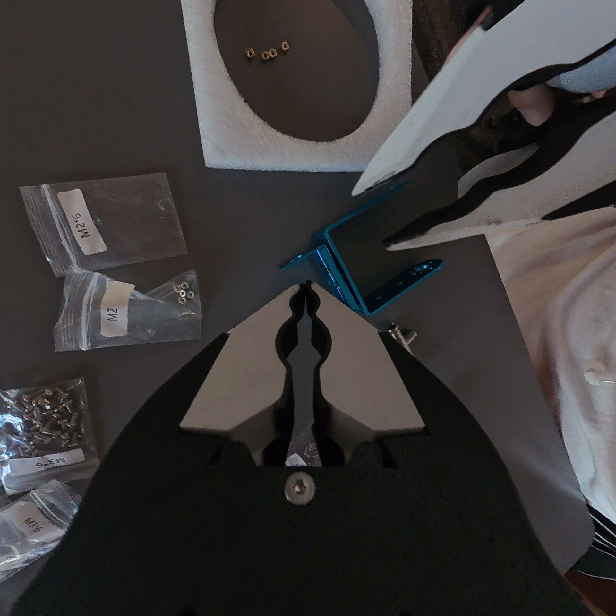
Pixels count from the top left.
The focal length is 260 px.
Guess how far the blue U-shaped metal bracket at x=336, y=280 is from the lens. Give it in millimeters. Just the number. 147
Along the viewing direction, how far away is the surface at x=499, y=37 (millimeters)? Just the number. 83
Work out how far the surface at x=441, y=60 is from the camera's viewpoint. Give it in millimeters. Just the number. 1280
Any idea how far the surface at x=240, y=33 is from the surface at x=441, y=60 (millimeters)? Just the number. 1727
Who is nearer to the camera, the surface at x=548, y=31 or the surface at x=302, y=153? surface at x=548, y=31
distance from camera to the surface at x=347, y=116 (millimeters)? Just the number. 152
how far between the surface at x=548, y=31 and the blue U-shaped metal bracket at x=336, y=280
Give it in millimeters. Just the number. 113
Tell me the distance between the camera and the surface at x=298, y=185. Give it in millimeters. Just the number. 152
